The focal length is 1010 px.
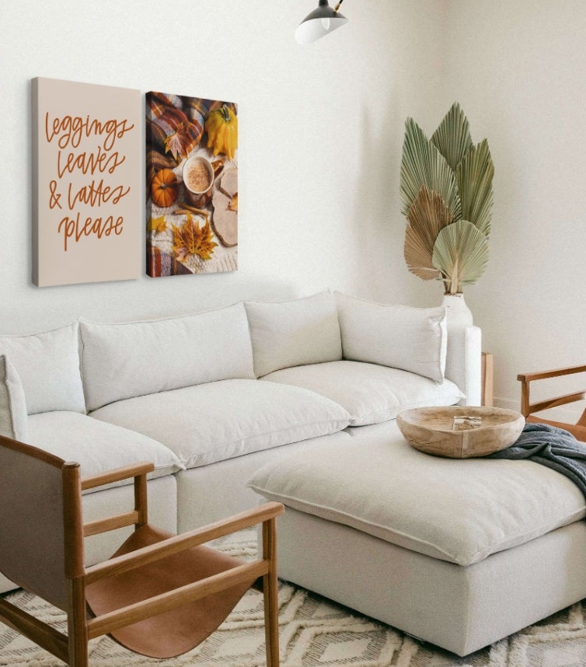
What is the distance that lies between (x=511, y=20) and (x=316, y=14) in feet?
7.75

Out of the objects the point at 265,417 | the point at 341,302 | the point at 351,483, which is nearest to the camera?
the point at 351,483

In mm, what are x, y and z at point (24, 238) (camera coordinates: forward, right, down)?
(4413, -1160, -411)

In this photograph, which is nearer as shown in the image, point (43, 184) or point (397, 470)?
point (397, 470)

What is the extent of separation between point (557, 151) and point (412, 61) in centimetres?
104

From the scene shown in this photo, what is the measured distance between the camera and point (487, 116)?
20.1 feet

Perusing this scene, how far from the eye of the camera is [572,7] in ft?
18.5

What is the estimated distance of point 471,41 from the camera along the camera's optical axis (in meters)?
6.16

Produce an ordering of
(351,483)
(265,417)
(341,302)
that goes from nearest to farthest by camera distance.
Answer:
(351,483)
(265,417)
(341,302)

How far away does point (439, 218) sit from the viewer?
577 centimetres

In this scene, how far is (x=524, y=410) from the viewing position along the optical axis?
4.34 m

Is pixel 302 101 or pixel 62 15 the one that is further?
pixel 302 101

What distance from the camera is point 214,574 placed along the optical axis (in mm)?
2601

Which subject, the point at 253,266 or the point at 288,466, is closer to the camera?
the point at 288,466

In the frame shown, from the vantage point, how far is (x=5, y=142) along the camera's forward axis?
431cm

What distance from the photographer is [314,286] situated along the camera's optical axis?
18.7 ft

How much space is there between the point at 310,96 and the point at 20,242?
1.94 meters

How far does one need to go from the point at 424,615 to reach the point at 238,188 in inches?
111

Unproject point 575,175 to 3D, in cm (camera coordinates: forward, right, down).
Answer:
(574, 161, -90)

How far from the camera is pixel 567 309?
5.85m

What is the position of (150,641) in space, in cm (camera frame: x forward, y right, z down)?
(241, -34, 74)

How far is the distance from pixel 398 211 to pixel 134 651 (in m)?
4.19

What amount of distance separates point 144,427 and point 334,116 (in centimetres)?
248
